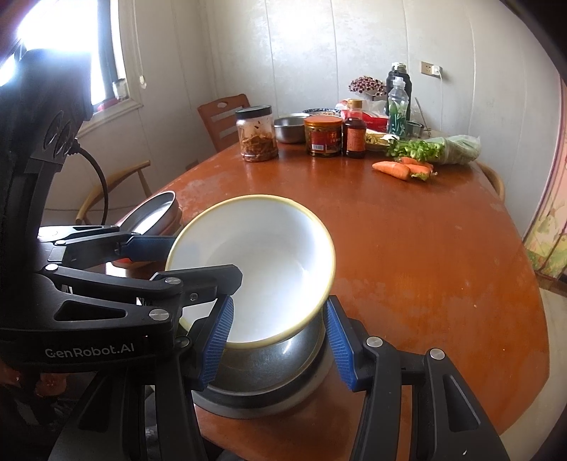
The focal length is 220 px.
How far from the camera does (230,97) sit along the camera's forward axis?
3.767ft

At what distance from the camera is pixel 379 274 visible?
0.793ft

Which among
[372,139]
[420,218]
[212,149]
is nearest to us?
[420,218]

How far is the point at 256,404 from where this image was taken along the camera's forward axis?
0.116 m

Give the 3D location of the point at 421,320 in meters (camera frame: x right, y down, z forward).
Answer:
(0.152, 0.083, 0.188)

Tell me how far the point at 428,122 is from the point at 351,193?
979mm

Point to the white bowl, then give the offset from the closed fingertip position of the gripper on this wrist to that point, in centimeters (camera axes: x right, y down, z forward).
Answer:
[262, 262], offset (-1.5, -2.1, 4.0)

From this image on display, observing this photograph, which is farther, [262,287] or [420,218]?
[420,218]

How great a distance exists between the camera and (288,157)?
0.539 metres

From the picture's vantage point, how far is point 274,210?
167mm

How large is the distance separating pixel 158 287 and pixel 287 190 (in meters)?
0.350

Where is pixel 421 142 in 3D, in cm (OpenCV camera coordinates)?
(34.7, -24.5, 41.3)

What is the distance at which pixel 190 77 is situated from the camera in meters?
1.035

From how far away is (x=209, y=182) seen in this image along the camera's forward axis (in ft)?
1.561

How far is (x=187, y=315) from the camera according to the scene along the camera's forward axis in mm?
127

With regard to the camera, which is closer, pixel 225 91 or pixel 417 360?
pixel 417 360

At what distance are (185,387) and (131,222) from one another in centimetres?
37.4

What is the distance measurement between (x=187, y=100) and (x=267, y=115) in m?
1.038
